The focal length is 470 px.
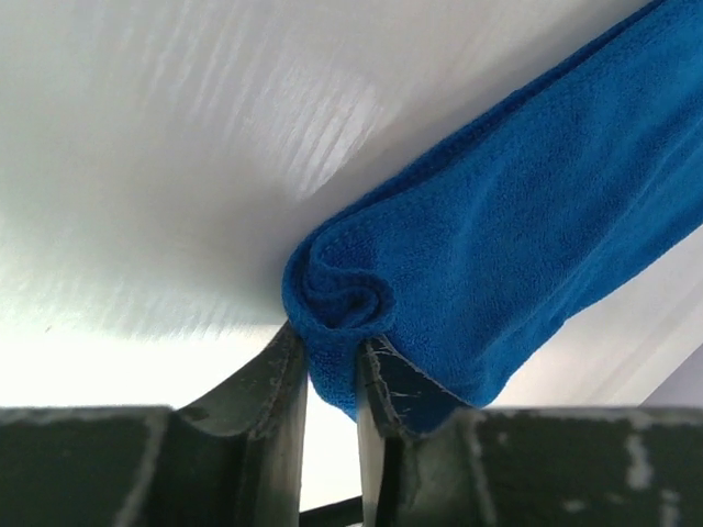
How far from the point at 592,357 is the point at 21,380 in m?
0.390

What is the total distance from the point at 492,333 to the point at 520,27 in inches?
4.52

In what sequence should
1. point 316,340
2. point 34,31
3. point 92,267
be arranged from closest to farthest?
point 34,31 < point 92,267 < point 316,340

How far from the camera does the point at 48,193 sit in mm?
88

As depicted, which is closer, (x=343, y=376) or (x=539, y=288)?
(x=343, y=376)

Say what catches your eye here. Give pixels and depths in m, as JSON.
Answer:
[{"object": "blue towel", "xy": [548, 209], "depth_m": 0.171}]

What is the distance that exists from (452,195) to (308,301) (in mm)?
51

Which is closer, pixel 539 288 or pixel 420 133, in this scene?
pixel 420 133

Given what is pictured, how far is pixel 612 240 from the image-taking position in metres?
0.221

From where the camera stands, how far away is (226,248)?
0.119 meters

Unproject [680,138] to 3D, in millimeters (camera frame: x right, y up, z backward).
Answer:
(128, 49, -187)

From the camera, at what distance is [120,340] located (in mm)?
118

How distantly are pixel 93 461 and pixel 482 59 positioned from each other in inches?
5.09

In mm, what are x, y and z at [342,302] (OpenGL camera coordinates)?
(-3, -11, -132)

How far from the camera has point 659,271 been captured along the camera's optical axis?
0.338 metres

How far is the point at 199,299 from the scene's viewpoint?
0.124 meters

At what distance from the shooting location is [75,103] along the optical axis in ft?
0.267

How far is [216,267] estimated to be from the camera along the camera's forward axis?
12.1 centimetres
